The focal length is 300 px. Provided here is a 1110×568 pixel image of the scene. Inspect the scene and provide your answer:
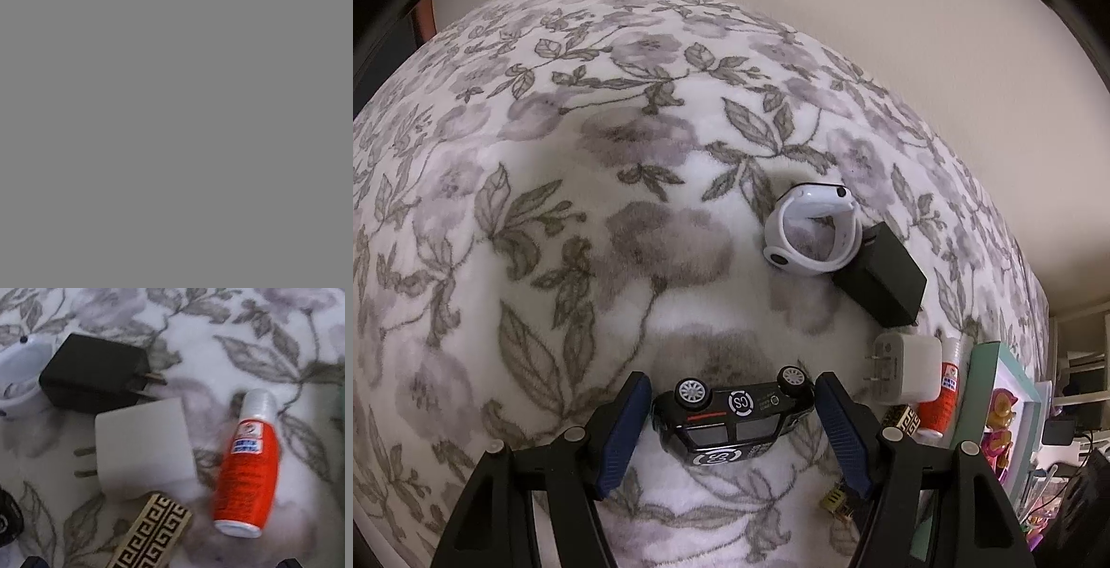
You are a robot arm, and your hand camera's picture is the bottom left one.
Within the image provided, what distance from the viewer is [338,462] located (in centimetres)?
14.3

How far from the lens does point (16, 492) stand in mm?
152

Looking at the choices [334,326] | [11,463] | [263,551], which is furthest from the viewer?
[334,326]

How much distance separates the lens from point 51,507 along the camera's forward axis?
0.145 meters

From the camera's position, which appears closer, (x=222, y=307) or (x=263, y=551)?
(x=263, y=551)

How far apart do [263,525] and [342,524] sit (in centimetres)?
4.8

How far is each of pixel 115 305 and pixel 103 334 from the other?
38mm

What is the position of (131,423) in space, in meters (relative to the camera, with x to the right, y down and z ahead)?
(-0.019, -0.002, 0.136)

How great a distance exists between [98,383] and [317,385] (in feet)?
0.421

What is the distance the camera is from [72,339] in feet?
0.553

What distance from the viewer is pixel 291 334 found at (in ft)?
0.635

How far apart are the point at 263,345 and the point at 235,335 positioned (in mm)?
20

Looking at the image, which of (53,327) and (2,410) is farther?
(53,327)

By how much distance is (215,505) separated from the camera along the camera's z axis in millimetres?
125

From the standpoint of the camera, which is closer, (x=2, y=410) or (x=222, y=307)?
(x=2, y=410)

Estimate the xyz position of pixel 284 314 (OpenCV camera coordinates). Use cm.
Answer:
(8.4, -8.9, 20.6)

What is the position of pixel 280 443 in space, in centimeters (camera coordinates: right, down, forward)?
(5.7, 0.7, 15.2)

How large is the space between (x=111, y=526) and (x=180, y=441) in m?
0.054

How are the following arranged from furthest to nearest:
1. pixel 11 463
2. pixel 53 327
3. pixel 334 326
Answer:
pixel 53 327
pixel 334 326
pixel 11 463

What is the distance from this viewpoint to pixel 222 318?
20.7 cm

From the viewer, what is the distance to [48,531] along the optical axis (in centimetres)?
13.8

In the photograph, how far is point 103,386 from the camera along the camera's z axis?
0.151m

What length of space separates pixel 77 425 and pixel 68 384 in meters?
0.028
